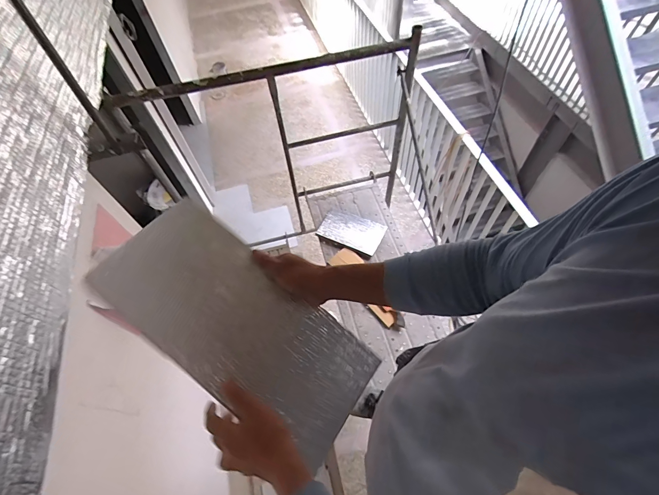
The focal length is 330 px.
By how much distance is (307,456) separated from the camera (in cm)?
47.4

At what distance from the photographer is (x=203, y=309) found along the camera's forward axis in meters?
0.498

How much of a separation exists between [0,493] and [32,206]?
0.187m

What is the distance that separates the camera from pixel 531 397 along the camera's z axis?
0.683 feet

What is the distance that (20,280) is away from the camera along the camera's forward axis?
0.729 ft

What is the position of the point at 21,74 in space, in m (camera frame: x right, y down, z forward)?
(-0.265, -0.148, 0.286)

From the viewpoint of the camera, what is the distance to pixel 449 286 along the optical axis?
0.443 meters

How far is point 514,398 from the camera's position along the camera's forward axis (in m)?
0.217

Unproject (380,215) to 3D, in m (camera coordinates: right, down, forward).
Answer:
(0.268, -0.168, 1.729)

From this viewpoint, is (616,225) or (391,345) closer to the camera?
(616,225)

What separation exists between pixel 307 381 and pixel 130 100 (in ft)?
4.177

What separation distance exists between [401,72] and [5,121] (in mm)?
1383

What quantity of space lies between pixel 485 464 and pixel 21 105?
447mm

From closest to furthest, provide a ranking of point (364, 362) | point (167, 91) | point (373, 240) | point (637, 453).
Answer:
point (637, 453), point (364, 362), point (167, 91), point (373, 240)

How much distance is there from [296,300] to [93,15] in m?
0.506

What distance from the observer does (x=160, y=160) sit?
2321mm

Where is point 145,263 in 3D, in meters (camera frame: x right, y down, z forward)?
(-0.279, 0.025, 0.505)

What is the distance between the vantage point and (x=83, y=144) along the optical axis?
0.347 meters

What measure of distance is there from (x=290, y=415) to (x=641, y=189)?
476 mm

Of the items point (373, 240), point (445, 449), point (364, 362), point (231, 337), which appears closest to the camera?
point (445, 449)

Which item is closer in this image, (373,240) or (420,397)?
(420,397)

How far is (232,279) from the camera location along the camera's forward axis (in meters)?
0.527

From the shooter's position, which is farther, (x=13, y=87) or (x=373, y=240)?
(x=373, y=240)
